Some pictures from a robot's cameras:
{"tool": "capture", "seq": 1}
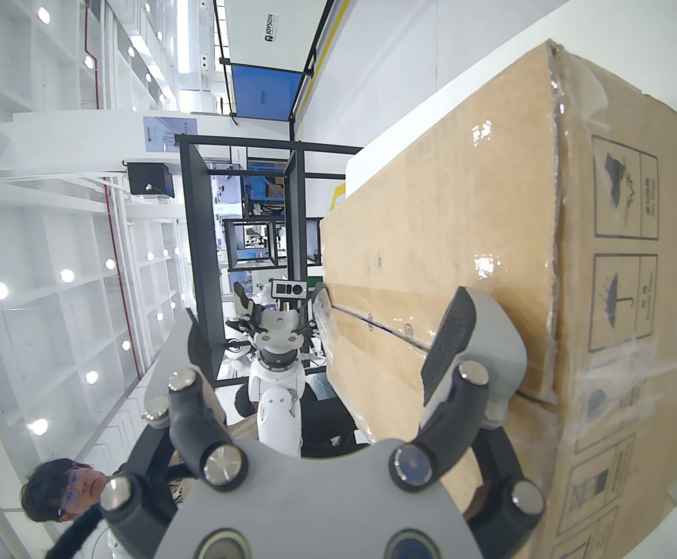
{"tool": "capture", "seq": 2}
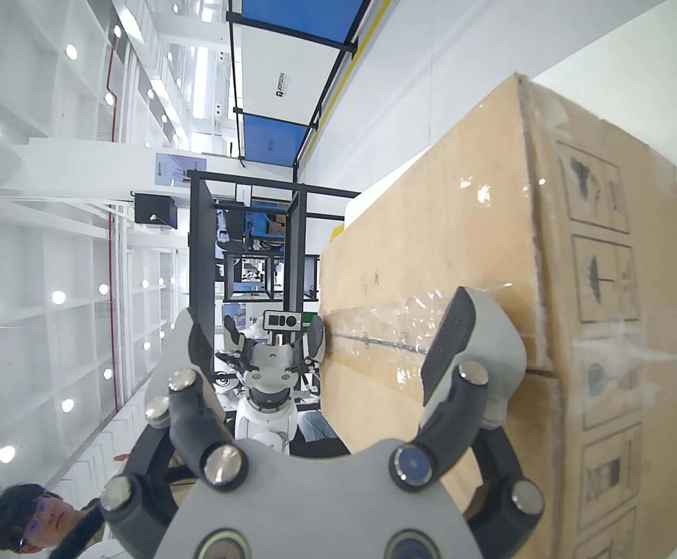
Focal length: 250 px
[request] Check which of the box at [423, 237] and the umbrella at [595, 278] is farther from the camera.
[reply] The box.
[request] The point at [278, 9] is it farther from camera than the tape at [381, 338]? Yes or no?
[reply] Yes.
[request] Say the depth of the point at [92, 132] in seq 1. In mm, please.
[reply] 2608 mm.
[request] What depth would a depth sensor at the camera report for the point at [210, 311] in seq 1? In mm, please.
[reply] 820 mm.
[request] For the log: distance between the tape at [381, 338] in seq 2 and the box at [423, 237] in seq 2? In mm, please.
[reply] 93 mm.
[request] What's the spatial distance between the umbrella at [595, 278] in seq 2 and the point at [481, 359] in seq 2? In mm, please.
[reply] 63 mm.
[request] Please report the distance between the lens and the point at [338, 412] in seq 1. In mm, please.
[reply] 992 mm.
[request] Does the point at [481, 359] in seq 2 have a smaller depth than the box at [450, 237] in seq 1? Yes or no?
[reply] Yes.
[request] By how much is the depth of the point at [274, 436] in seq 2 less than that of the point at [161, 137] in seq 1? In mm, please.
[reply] 2393 mm.
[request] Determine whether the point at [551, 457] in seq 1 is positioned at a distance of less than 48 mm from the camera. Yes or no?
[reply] No.
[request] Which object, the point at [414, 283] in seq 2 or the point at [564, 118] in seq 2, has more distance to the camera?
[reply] The point at [414, 283] in seq 2.
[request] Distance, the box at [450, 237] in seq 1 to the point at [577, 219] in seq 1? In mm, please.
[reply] 50 mm.
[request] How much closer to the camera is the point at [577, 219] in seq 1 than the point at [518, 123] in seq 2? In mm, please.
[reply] 23 mm.
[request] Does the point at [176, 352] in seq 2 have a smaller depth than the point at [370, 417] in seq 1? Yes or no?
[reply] Yes.
